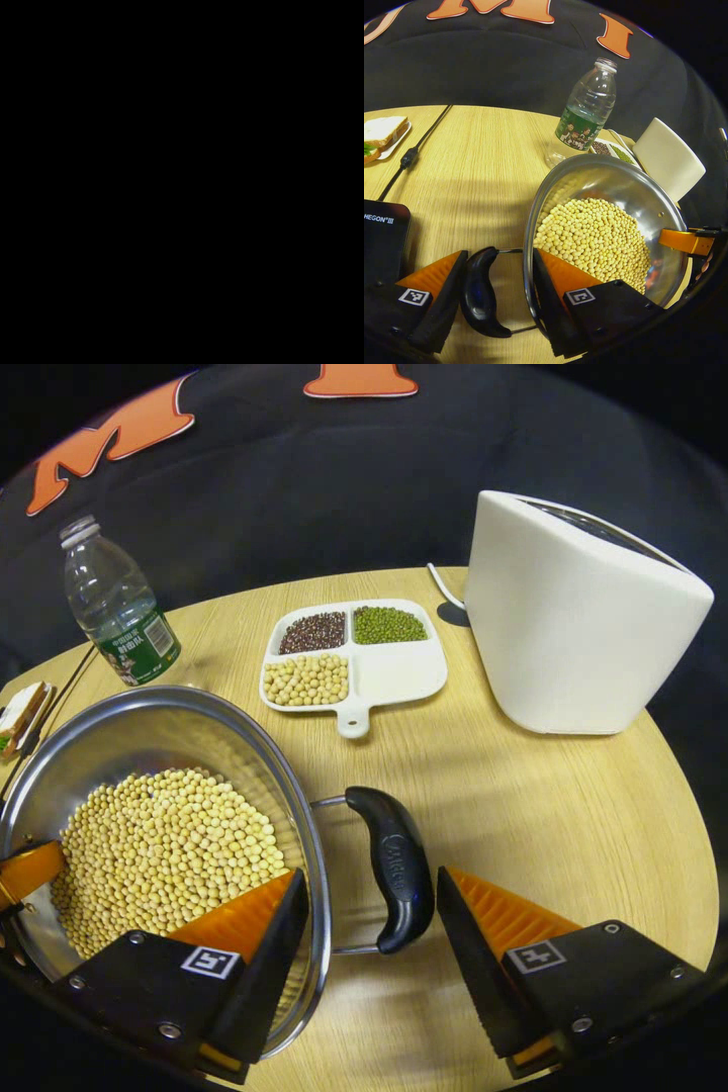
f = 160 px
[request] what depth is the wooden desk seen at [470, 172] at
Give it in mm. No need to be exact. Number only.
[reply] 210
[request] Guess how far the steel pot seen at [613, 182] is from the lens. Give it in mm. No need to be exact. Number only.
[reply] 230
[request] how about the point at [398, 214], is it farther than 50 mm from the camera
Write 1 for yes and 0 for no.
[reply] 1
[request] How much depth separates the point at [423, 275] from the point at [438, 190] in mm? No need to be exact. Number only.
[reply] 103
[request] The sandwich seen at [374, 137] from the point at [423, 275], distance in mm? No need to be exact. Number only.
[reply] 241
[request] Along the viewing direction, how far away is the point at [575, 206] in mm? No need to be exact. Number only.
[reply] 216
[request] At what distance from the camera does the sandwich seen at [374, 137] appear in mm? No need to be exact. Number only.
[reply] 125
